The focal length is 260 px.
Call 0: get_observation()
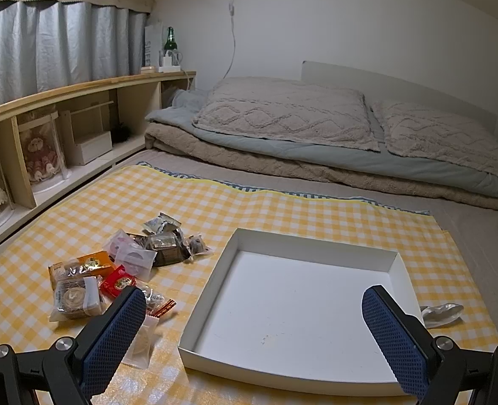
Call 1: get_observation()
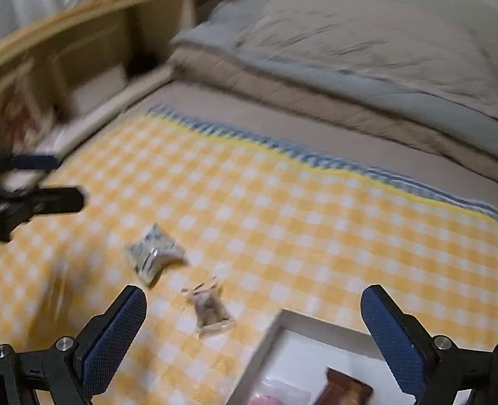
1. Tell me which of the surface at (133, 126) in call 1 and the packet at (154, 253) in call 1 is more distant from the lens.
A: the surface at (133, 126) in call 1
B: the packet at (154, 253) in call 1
A
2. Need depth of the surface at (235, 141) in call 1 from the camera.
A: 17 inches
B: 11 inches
A
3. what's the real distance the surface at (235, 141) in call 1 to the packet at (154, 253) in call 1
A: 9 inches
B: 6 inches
A
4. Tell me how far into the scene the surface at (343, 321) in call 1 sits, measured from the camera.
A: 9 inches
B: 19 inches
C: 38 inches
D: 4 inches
A
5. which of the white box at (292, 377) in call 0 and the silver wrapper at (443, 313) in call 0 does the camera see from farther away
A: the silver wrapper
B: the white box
A
